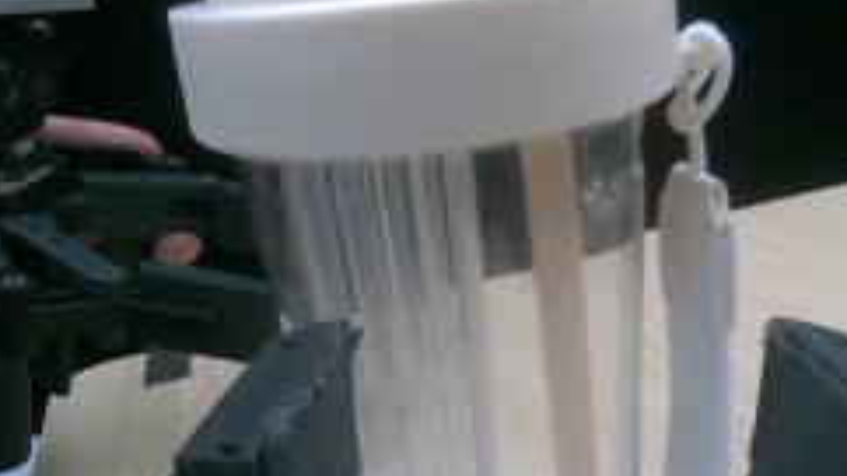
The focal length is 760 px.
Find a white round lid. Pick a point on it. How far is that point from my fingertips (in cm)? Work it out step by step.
Where the fingertips would meet: pixel (549, 365), depth ≈ 11.2 cm
White round lid: pixel (414, 29), depth ≈ 9.8 cm
Forward = object depth − fingertip depth = 9.8 − 11.2 = -1.4 cm
Right of the fingertips ≈ -1.8 cm
Down from the fingertips ≈ -4.4 cm
Total distance = √(forward² + right² + down²) = √((-1.4)² + (-1.8)² + (-4.4)²) = 5.0 cm
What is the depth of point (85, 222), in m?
0.25
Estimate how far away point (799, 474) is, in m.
0.09
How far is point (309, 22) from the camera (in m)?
0.10
